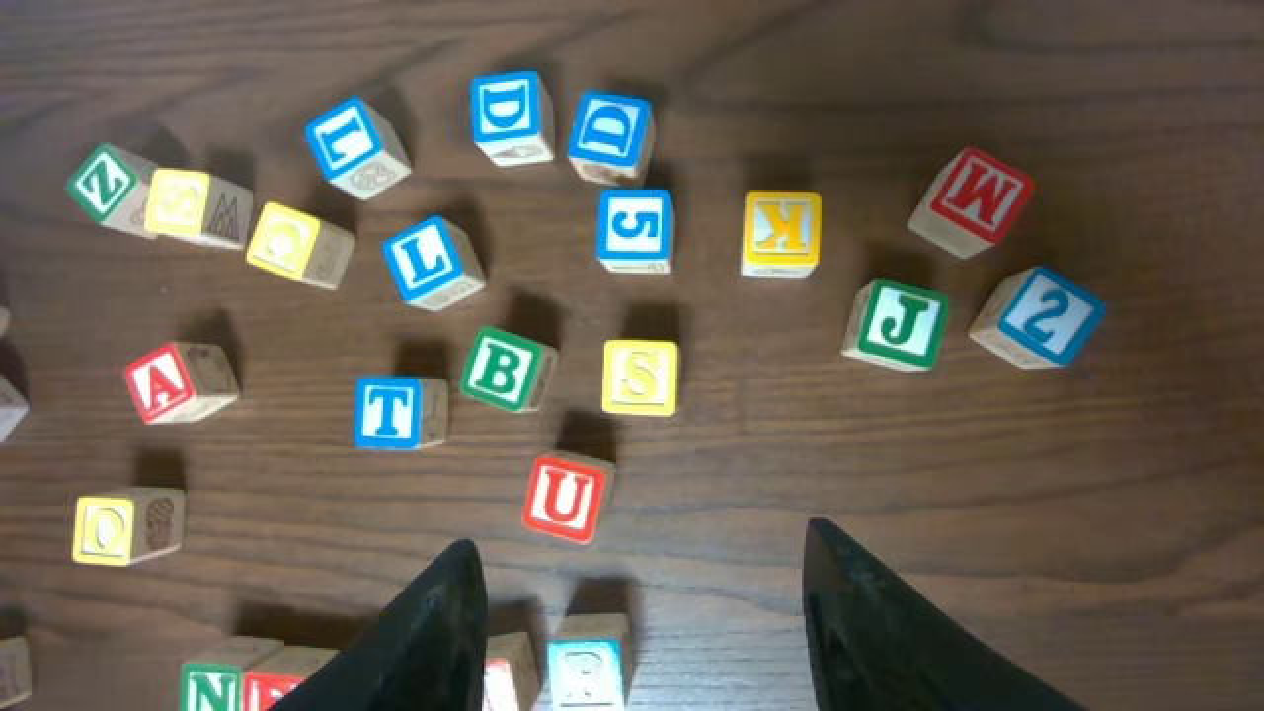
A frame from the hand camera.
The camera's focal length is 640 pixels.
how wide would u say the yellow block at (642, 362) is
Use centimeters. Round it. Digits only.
3
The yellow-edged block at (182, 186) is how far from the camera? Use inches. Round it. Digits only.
12
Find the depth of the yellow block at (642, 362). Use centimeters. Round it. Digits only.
26
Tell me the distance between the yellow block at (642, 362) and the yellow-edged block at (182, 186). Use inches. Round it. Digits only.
9
